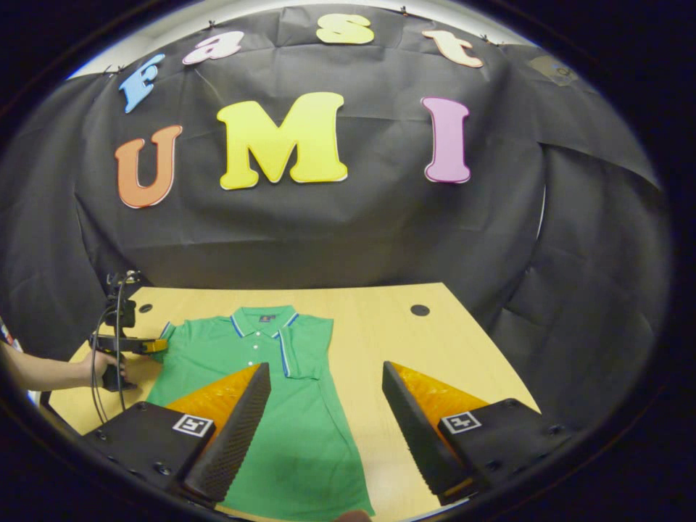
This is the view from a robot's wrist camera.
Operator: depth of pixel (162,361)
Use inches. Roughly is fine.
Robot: 13 inches
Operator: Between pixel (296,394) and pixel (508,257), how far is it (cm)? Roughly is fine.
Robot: 85 centimetres
